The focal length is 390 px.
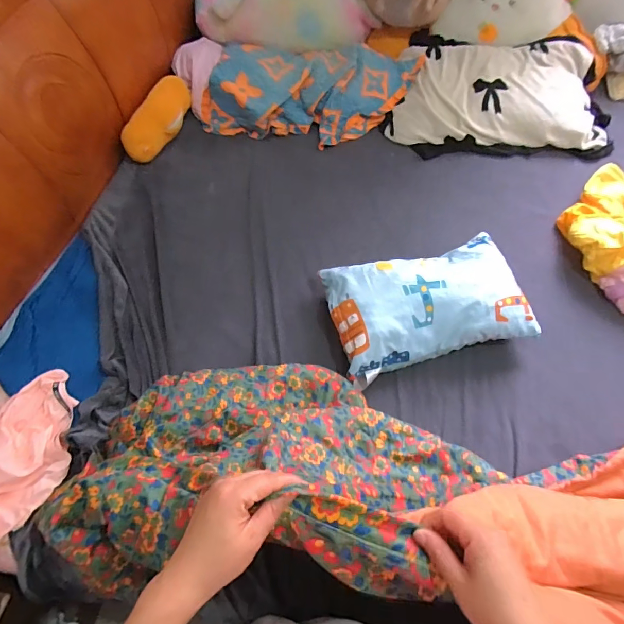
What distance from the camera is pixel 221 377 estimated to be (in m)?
0.765

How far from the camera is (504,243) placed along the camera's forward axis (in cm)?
98.9

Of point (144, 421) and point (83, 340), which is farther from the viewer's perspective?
point (83, 340)

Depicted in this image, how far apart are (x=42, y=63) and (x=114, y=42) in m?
0.254

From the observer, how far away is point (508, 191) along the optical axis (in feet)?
3.452

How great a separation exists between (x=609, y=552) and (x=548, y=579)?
0.133m

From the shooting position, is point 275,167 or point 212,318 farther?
point 275,167

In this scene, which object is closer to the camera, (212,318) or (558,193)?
(212,318)

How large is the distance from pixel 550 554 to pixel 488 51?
1355 millimetres

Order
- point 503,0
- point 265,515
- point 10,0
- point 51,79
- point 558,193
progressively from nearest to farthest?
point 265,515, point 10,0, point 51,79, point 558,193, point 503,0

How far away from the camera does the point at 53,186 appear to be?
3.152ft

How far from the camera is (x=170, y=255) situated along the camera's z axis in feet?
3.226

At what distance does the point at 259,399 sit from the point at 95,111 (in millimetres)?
876

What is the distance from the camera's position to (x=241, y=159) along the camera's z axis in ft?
3.813

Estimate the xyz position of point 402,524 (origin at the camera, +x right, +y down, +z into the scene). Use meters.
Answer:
(0.084, 0.197, 0.362)

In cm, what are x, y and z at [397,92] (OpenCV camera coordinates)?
(26.0, -67.0, 118.8)

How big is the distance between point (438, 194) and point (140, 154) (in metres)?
0.835

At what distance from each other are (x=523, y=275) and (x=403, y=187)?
1.281 feet

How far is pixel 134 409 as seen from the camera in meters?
0.705

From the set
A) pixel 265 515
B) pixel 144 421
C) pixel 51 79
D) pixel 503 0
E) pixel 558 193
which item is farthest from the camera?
pixel 503 0

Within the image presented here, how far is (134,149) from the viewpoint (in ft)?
3.535

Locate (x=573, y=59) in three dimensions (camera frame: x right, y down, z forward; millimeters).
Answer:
(799, -769, 1188)

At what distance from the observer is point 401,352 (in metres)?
0.805
